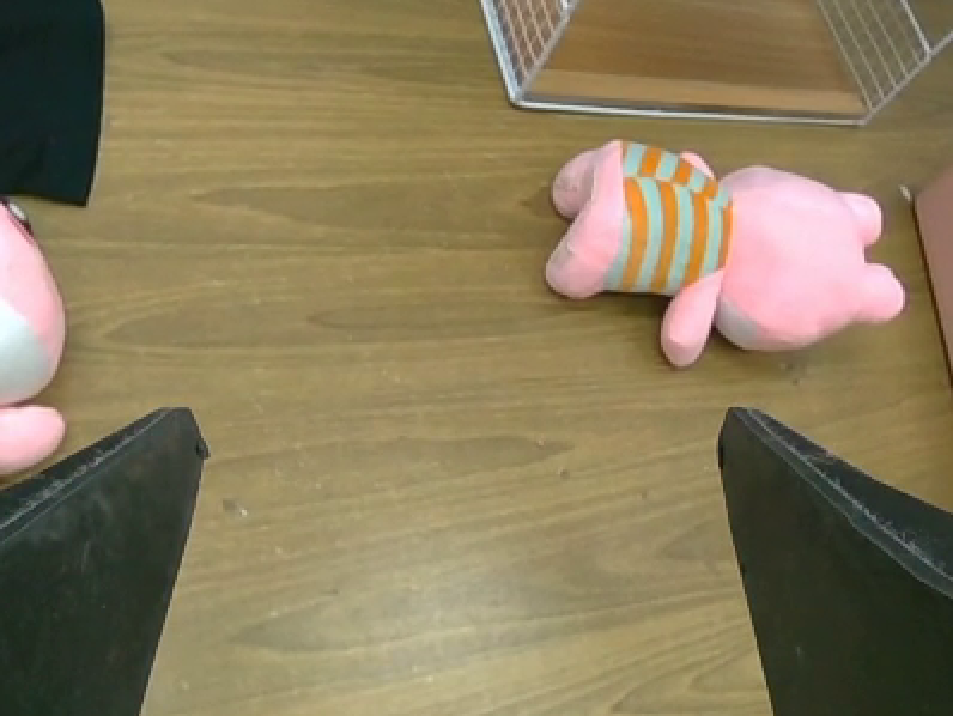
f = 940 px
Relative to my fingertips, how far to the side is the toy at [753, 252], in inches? 5.8 in right
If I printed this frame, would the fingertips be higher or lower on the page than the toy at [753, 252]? lower
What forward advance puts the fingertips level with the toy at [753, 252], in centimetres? 27.4 cm
